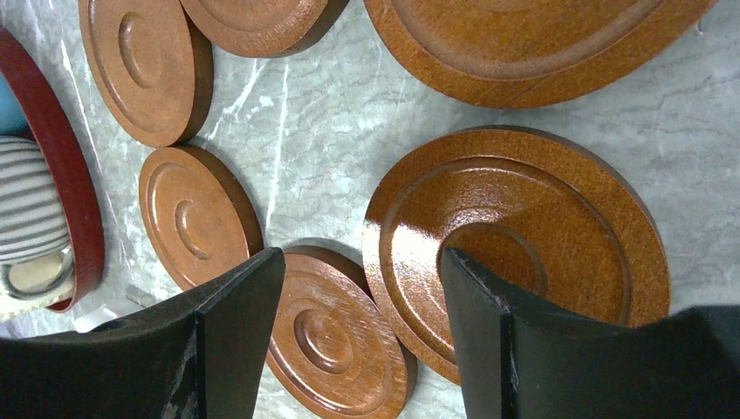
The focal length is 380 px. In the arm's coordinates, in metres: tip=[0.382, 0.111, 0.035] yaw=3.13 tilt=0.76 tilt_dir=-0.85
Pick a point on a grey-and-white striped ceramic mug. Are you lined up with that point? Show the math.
Grey-and-white striped ceramic mug: at (34, 231)
Where the gripper would land if lowered straight down: (381, 242)
Offset right in the image ~ -0.286 m
Offset up in the image ~ -0.044 m, ignoring height (the point only appears above the landing spot because of the viewpoint)
Image right, in the arm's axes = (cos(yaw), sin(yaw)) = (cos(3.13), sin(3.13)) = (-1.000, 0.012)
Image up, in the arm's axes = (-sin(yaw), cos(yaw)) = (-0.012, -1.000)
Move = offset right * image right + offset up * image up = -0.286 * (-1.000, 0.012) + (-0.044) * (-0.012, -1.000) = (0.287, 0.041) m
New position = tip + move = (0.382, 0.111) + (0.287, 0.041) = (0.669, 0.152) m
Distance to move = sqrt(0.287**2 + 0.041**2) = 0.290 m
Lined up (within 0.02 m)? 0.290 >= 0.02, so no
